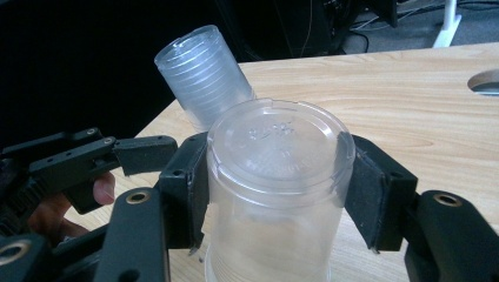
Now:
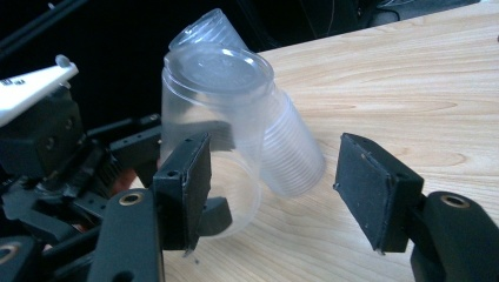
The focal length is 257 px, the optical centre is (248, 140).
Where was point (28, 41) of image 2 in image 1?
out of view
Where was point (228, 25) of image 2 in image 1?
[224, 45]
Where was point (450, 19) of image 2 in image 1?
[425, 58]
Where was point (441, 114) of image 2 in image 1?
[419, 152]
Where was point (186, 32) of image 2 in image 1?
[175, 45]
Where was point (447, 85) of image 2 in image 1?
[424, 123]
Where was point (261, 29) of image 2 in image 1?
[239, 37]
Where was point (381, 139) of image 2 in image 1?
hidden
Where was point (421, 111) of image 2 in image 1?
[401, 146]
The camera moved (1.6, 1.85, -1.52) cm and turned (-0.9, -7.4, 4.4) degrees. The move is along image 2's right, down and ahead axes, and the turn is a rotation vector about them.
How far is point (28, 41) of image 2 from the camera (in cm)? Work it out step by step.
Same point in image 1: out of view, so can't triangulate
Estimated depth ≈ 90.7 cm
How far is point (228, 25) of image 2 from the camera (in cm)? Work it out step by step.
Same point in image 1: (224, 45)
Lens distortion: small
With the camera's turn undone = (224, 45) rotated by (0.9, 7.4, -4.4) degrees = (250, 42)
Disparity in x = 250 - 228 = 22 px
Pixels from centre = 250 - 248 = 2 px
Depth = (focal length · move right - pixels from centre · move ahead) / disparity = (257 · 1.6 - 2 · (-1.52)) / 22 = (411.2 - (-3.04)) / 22 = 414.24 / 22 = 18.8 cm
